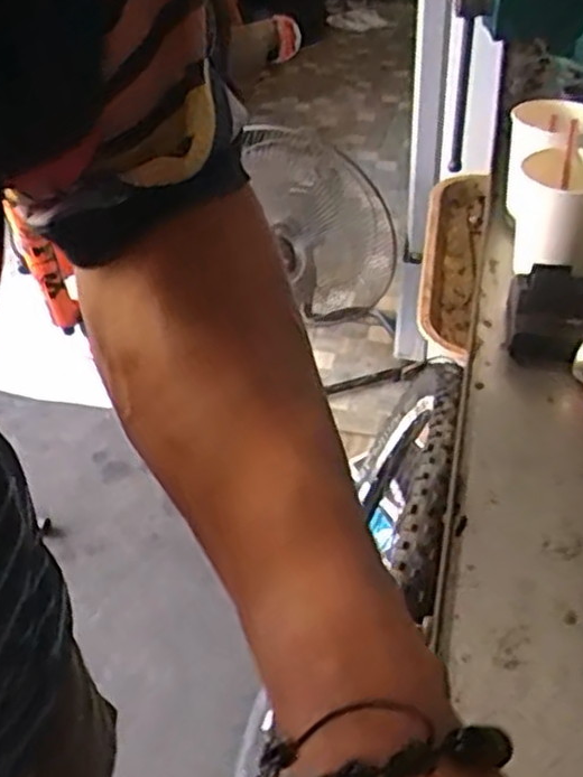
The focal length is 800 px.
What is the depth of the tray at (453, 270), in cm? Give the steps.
Edges: (464, 174), (442, 355)
Actual size ≈ 19.3 cm
Size in pixels = √((464 − 442)² + (355 − 174)²) = 182 px
Distance = focal length × actual size ÷ size in pixels = 800 × 19.3 ÷ 182 = 84.8 cm
